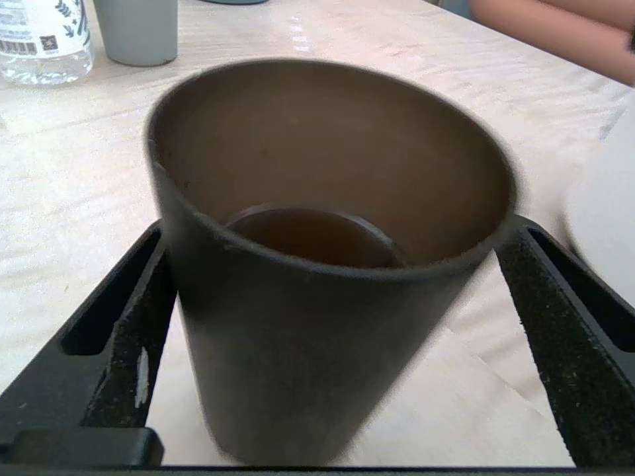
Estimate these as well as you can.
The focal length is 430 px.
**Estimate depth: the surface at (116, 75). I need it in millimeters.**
The camera is 364 mm from the surface at (116, 75).

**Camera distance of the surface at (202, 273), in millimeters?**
It's roughly 80 mm from the lens.

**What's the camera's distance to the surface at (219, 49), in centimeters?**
Approximately 43.7 cm.

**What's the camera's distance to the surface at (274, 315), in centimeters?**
Maybe 8.3 cm.

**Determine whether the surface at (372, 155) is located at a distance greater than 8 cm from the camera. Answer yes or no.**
yes

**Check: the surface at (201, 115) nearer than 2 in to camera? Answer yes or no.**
no

